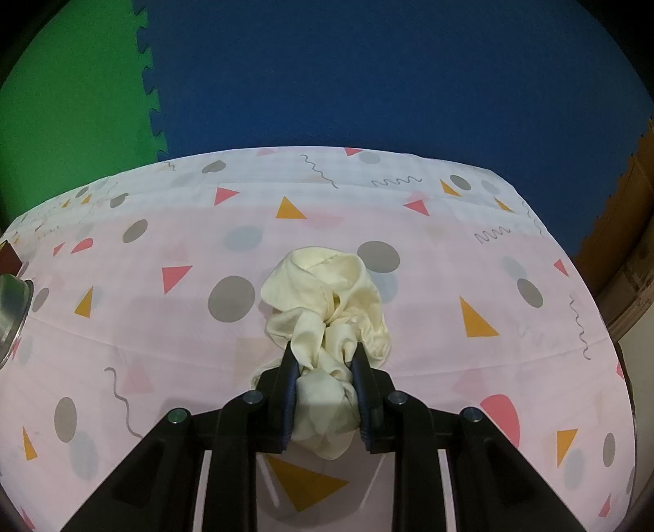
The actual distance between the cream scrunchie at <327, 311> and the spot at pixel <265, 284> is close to 38 millimetres.
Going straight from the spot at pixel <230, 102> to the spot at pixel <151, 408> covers 346 millimetres.
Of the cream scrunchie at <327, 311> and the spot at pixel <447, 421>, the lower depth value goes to the spot at pixel <447, 421>.
